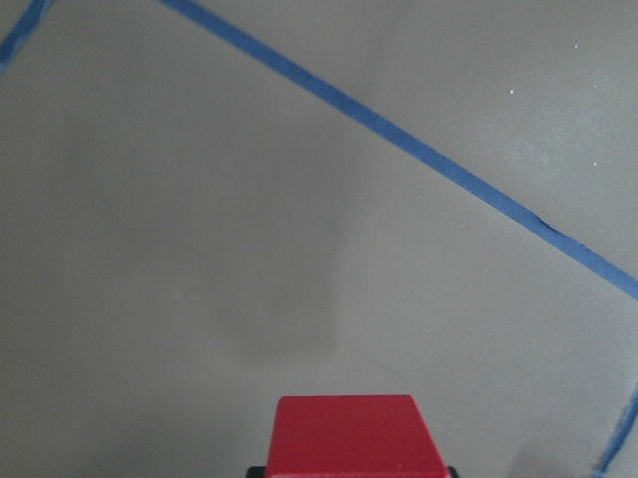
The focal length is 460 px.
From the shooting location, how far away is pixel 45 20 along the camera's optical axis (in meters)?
0.238

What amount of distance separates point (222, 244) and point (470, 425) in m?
0.171

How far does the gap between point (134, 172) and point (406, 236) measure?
0.150 meters

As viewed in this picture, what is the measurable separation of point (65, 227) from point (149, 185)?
4.7cm

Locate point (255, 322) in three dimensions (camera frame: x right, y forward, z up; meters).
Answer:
(-0.034, 0.248, -0.043)

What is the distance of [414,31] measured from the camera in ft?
0.872

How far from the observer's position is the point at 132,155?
9.53 inches

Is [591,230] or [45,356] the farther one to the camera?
[591,230]

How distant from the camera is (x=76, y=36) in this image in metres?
0.240

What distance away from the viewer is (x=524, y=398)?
0.267 meters

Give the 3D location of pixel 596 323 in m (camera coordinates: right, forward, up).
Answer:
(0.164, 0.275, -0.048)

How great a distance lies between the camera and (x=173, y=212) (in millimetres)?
244

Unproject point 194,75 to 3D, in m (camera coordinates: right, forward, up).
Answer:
(-0.067, 0.248, 0.089)

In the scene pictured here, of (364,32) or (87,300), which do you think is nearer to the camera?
(87,300)

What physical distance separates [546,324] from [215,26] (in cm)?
25.1

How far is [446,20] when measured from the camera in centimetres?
26.9

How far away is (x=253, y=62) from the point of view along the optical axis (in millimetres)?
253

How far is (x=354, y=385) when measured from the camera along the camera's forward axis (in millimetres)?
254

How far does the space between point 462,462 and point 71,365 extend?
0.709 ft

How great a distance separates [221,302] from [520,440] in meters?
0.187

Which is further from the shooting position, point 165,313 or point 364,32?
point 364,32
